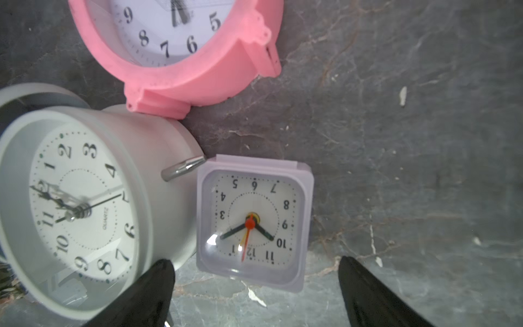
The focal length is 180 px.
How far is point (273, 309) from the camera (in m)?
0.129
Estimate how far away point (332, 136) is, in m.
0.108
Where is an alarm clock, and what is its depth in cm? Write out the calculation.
Pixel: (200, 33)
Opposite edges: (96, 59), (279, 59)
Apparent size = 279 − 96 = 183 px
Physical size ≈ 9.1 cm
Depth = focal length × physical size ÷ apparent size = 180 × 9.1 ÷ 183 = 9.0 cm
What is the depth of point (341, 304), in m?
0.117
